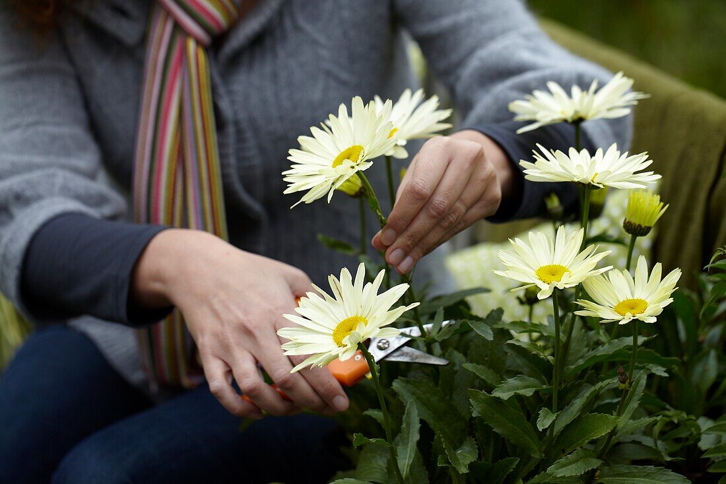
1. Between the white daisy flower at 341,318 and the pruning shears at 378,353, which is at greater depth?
The pruning shears is the farther one.
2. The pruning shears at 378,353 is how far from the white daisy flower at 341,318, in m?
The distance is about 0.116 metres.
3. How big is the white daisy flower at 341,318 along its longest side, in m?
0.090 metres.
